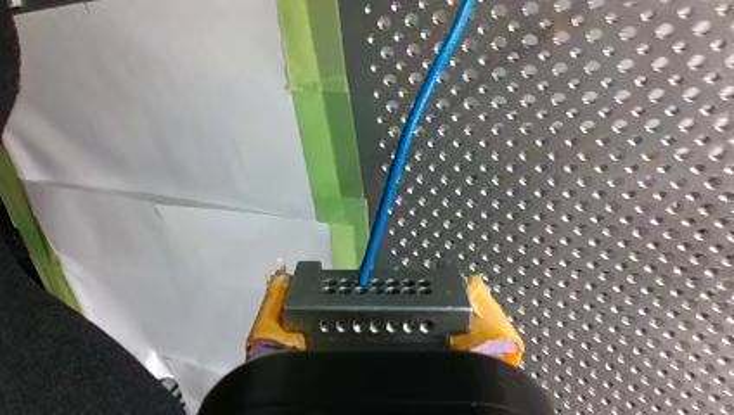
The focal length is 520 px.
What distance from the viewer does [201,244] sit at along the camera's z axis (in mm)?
549

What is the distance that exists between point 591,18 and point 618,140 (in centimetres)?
8.4

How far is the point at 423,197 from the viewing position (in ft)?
1.419

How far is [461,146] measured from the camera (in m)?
0.397

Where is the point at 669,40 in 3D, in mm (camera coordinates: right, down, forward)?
(184, -112, 322)

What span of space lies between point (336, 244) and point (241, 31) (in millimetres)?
198

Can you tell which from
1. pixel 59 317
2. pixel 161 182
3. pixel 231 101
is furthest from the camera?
pixel 59 317

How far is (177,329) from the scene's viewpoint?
0.653 m

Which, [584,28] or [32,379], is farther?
[32,379]

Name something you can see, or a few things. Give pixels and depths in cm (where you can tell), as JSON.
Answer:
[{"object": "thin blue cable", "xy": [407, 147]}, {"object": "shiny perforated metal table", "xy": [587, 173], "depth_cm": 37.5}]

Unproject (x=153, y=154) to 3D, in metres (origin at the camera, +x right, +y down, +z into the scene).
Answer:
(-0.214, -0.067, 0.517)

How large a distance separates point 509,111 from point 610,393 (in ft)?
0.874

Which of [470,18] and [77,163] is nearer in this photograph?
[470,18]

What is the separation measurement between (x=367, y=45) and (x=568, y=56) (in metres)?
0.140

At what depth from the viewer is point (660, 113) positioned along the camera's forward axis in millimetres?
342

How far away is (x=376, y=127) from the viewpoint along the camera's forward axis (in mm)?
413

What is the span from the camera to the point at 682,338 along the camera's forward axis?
410mm

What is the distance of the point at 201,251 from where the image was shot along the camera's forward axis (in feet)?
1.820
